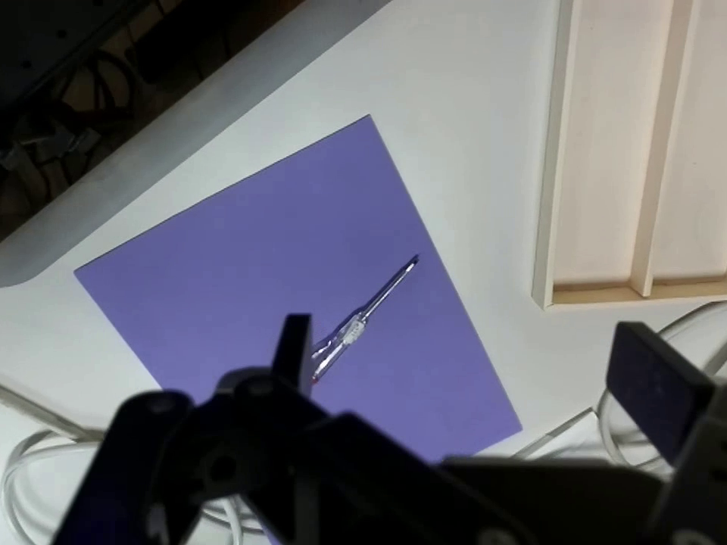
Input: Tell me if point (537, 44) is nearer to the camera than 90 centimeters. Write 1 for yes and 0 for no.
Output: 1
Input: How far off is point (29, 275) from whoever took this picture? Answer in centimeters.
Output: ~42.7 centimeters.
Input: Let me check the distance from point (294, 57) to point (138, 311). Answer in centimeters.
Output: ~23.2 centimeters.
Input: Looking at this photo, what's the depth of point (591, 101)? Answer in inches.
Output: ~16.8 inches.
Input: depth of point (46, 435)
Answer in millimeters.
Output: ~471 millimeters.
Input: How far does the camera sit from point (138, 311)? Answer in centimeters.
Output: ~44.5 centimeters.
